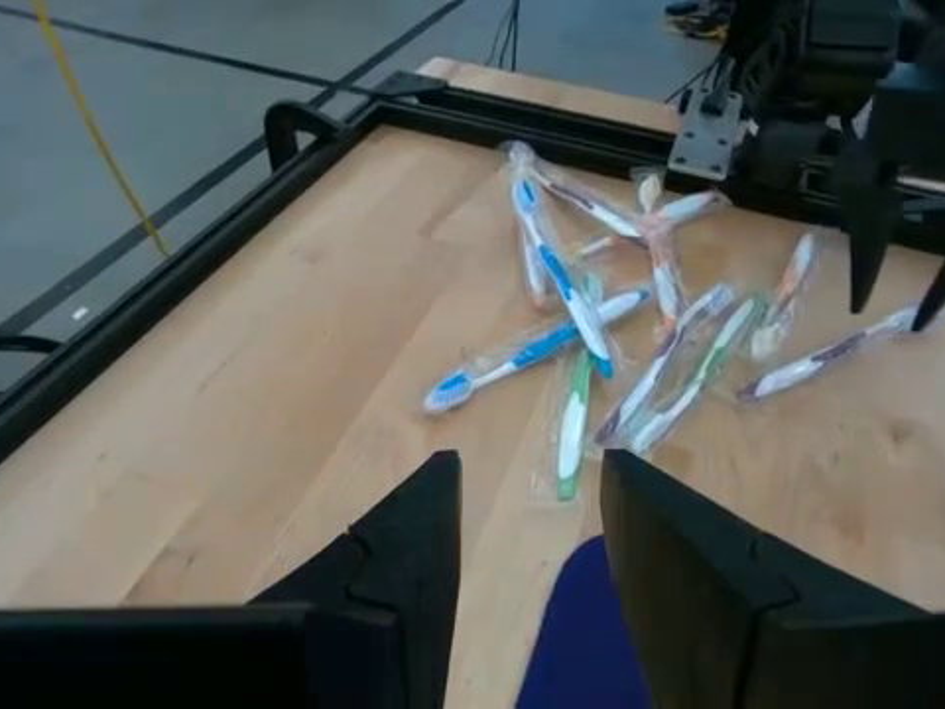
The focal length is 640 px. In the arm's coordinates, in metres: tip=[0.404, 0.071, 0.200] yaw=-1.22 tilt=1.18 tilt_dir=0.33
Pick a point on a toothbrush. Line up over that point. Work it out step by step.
Toothbrush: pixel (451, 392)
Going straight down, the gripper lands: below the picture
Error right in the picture ~ -0.010 m
Error up in the picture ~ 0.196 m
Picture right, in the arm's axes = (cos(yaw), sin(yaw)) = (cos(-1.22), sin(-1.22)) = (0.344, -0.939)
Picture up, in the arm's axes = (-sin(yaw), cos(yaw)) = (0.939, 0.344)
Move = error right * picture right + error up * picture up = -0.010 * (0.344, -0.939) + 0.196 * (0.939, 0.344) = (0.181, 0.077) m
Goal = tip + move = (0.404, 0.071) + (0.181, 0.077) = (0.585, 0.148) m
Length of the move = sqrt(0.181**2 + 0.077**2) = 0.197 m
Lined up to begin with (within 0.02 m)? 0.197 >= 0.02, so no
